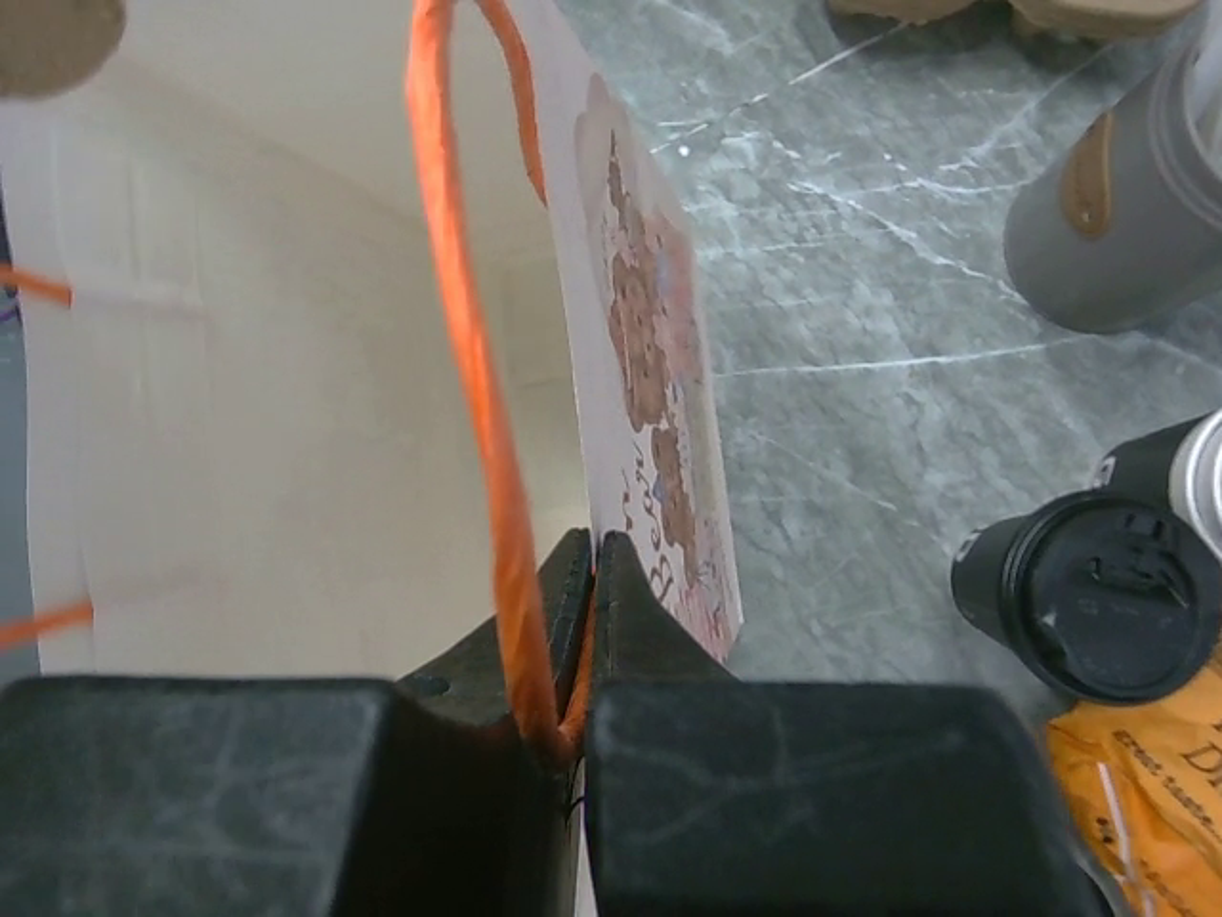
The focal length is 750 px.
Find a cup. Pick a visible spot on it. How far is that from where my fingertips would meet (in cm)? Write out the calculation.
Where the fingertips would meet: pixel (598, 547), depth: about 14.9 cm
Cup: pixel (1096, 587), depth: about 30.5 cm
Forward = object depth - fingertip depth = 30.5 - 14.9 = 15.6 cm
Right of the fingertips: about 19.9 cm
Down from the fingertips: about 3.6 cm
Total distance = sqrt(forward^2 + right^2 + down^2) = sqrt(15.6^2 + 19.9^2 + 3.6^2) = 25.5 cm
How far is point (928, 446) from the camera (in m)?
0.431
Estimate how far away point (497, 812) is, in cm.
5.5
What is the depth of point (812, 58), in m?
0.455
